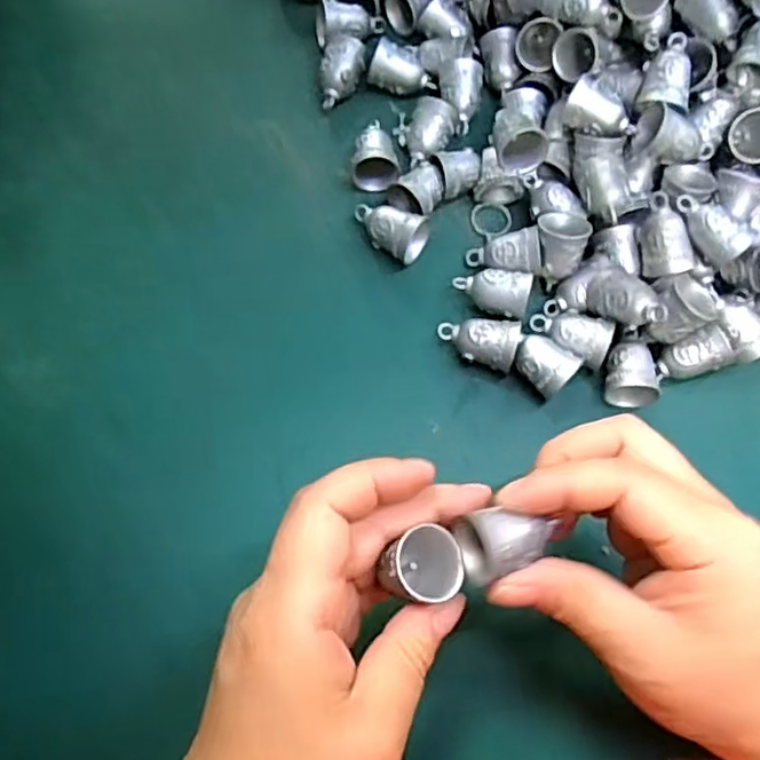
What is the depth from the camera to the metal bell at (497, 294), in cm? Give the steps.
Edge pixels: (451, 282), (529, 298)
True size across the line of sight ≈ 3.9 cm
Size in pixels = √((529 − 451)² + (298 − 282)²) = 80 px
Focal length ≈ 700 px
Depth = focal length × true size ÷ size in pixels = 700 × 3.9 ÷ 80 = 34.1 cm
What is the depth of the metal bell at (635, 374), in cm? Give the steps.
Edge pixels: (631, 340), (631, 409)
True size across the line of sight ≈ 3.3 cm
Size in pixels = 409 − 340 = 69 px
Depth = focal length × true size ÷ size in pixels = 700 × 3.3 ÷ 69 = 33.5 cm
